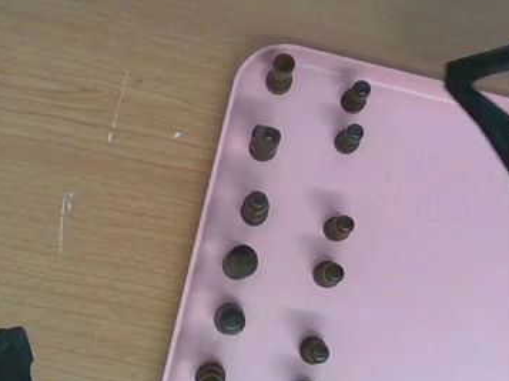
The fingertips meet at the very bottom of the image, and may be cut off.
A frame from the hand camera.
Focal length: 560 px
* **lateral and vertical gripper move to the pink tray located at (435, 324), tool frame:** 0.088 m to the right, then 0.156 m down
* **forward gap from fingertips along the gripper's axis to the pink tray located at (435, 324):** 0.190 m
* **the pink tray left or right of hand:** right
